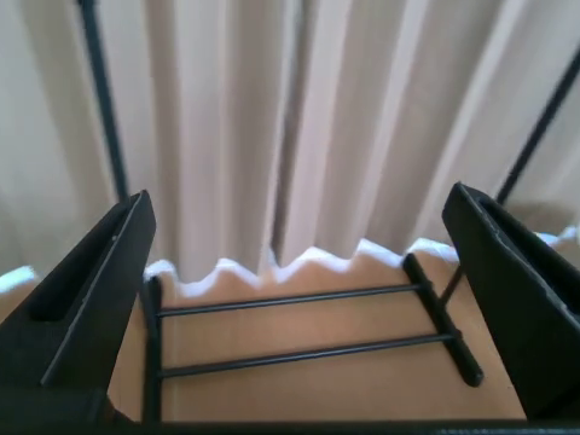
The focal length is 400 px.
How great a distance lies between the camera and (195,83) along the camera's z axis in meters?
0.751

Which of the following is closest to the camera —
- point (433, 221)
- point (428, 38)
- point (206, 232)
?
point (428, 38)

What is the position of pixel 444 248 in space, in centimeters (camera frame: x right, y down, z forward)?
(48.3, 9.7, 127.4)

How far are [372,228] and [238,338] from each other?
50.7 centimetres

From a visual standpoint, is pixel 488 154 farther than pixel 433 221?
No

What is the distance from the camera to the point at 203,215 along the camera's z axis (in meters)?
0.959

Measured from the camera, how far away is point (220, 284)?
109.4 cm

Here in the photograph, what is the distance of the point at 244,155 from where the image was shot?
87.7cm

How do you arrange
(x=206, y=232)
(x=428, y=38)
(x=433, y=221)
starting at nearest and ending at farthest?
(x=428, y=38)
(x=206, y=232)
(x=433, y=221)

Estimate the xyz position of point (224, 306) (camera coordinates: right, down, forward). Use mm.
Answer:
(-175, 232, 1032)

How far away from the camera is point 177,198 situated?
88.9cm

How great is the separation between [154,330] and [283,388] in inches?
12.53

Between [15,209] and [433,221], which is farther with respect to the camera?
[433,221]

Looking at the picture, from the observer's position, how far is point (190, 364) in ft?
2.966

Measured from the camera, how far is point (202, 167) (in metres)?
0.876

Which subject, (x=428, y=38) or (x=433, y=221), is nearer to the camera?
(x=428, y=38)

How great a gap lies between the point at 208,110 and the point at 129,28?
8.03 inches

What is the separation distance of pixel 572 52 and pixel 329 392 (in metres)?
0.900

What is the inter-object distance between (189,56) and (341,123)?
1.178 ft

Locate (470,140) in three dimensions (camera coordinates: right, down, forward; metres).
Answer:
(0.465, -0.199, 1.046)

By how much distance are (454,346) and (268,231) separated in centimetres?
54.2

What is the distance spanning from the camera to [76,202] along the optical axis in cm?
89.6

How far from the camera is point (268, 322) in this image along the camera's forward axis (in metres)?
1.018
